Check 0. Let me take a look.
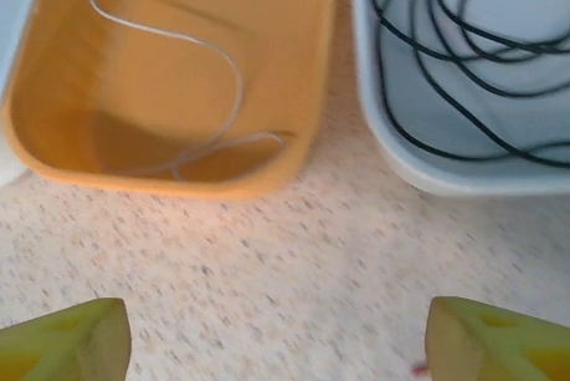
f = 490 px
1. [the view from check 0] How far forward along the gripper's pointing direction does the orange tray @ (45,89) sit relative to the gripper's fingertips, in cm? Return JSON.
{"result_cm": 18.4}
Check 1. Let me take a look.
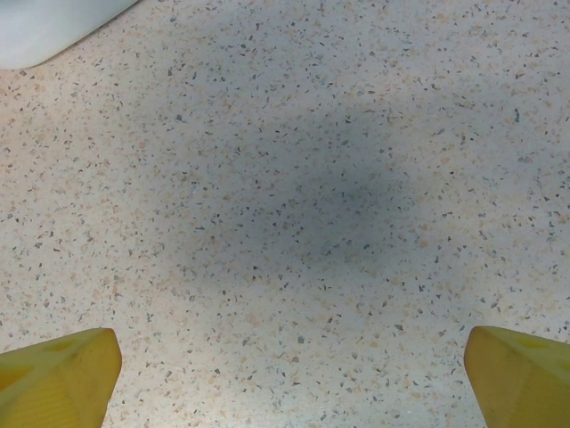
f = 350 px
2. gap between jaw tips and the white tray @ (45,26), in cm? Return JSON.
{"result_cm": 22.1}
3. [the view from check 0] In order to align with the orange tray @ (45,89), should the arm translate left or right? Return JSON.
{"result": "left"}
